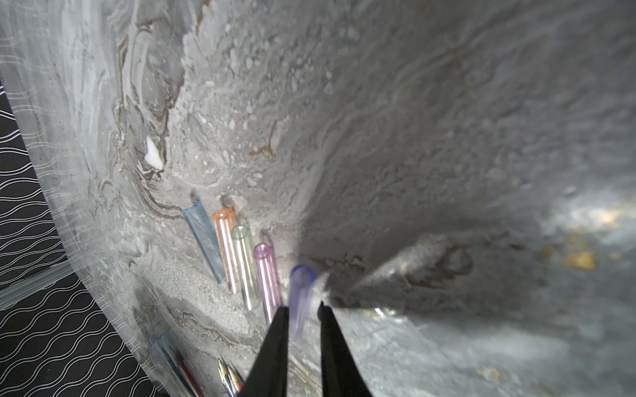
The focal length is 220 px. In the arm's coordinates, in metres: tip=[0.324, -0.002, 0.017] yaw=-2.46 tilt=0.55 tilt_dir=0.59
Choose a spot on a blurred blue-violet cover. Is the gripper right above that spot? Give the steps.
Blurred blue-violet cover: at (300, 295)
Going straight down, the gripper lands at: (321, 302)
Offset right in the image ~ -0.010 m
Offset up in the image ~ 0.000 m
Image right, in the arm's axes = (cos(yaw), sin(yaw)) = (cos(-2.46), sin(-2.46)) = (-0.777, -0.630)
Image up, in the arm's axes = (-sin(yaw), cos(yaw)) = (0.630, -0.777)
Move = offset right * image right + offset up * image up = -0.010 * (-0.777, -0.630) + 0.000 * (0.630, -0.777) = (0.008, 0.006) m
Goal = tip + move = (0.324, -0.002) + (0.008, 0.006) = (0.332, 0.004) m
Distance to move = sqrt(0.008**2 + 0.006**2) = 0.010 m
Lined up (within 0.02 m)? 0.010 < 0.02, so yes
